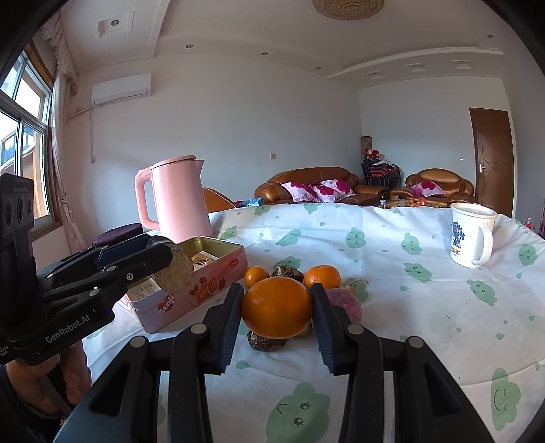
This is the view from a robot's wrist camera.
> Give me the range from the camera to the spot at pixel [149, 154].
about 2.06 m
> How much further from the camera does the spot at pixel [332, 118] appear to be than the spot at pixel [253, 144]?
about 0.75 m
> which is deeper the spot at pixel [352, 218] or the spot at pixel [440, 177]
the spot at pixel [440, 177]
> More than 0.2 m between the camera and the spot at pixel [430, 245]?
yes
